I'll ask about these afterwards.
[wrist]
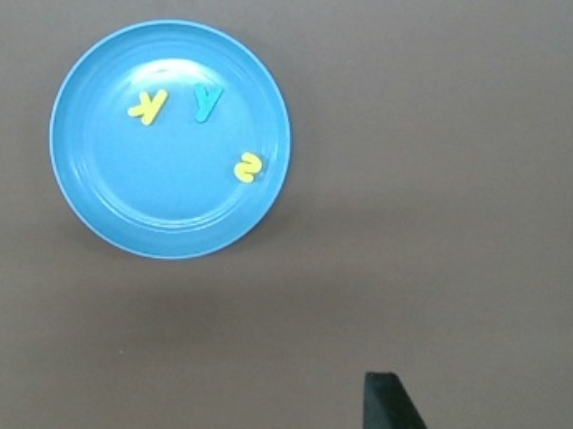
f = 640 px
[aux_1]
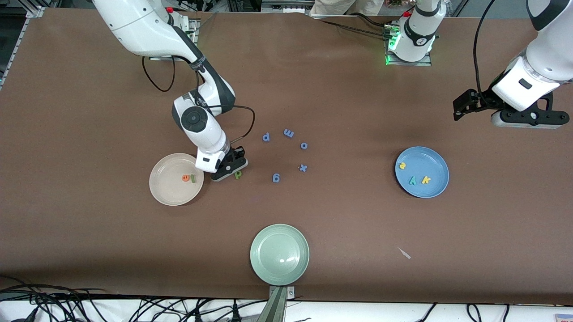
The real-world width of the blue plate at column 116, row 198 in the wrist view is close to 19.9 cm.
